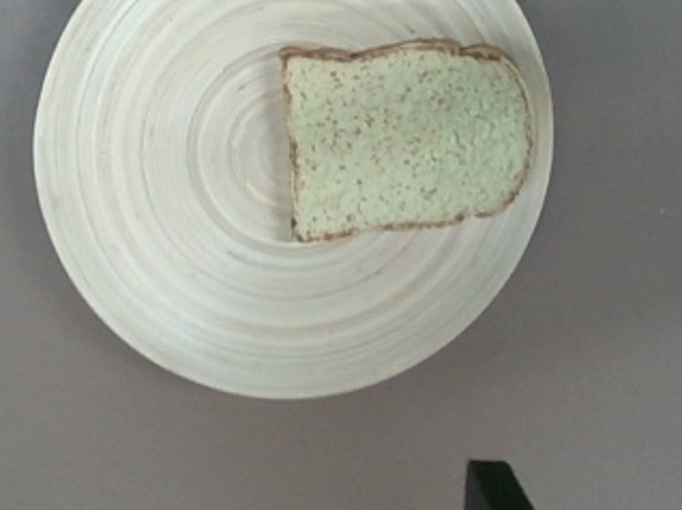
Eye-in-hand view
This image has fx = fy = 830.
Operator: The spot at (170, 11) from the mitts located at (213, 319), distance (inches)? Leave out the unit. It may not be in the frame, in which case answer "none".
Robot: none
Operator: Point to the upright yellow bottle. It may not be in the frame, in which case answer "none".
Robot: none
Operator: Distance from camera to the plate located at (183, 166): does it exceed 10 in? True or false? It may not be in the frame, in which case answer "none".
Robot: True
